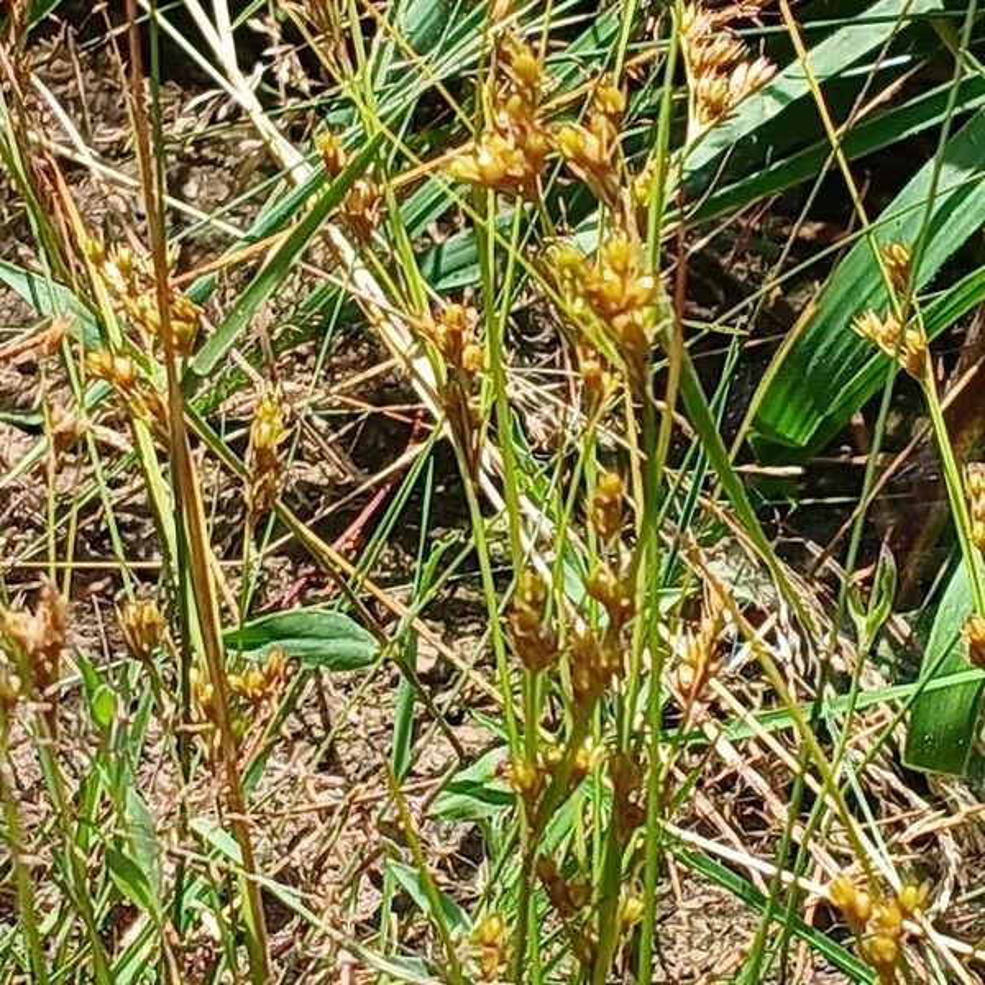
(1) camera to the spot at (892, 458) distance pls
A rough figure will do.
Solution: In camera coordinates, the spot at (892, 458) has a depth of 37 cm.
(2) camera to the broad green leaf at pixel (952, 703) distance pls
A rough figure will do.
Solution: In camera coordinates, the broad green leaf at pixel (952, 703) has a depth of 32 cm.
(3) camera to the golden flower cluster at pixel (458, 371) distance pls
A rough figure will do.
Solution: In camera coordinates, the golden flower cluster at pixel (458, 371) has a depth of 24 cm.
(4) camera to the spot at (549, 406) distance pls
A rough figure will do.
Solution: In camera coordinates, the spot at (549, 406) has a depth of 36 cm.
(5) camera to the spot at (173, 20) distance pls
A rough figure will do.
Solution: In camera coordinates, the spot at (173, 20) has a depth of 39 cm.
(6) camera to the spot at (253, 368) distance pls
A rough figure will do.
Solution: In camera coordinates, the spot at (253, 368) has a depth of 36 cm.
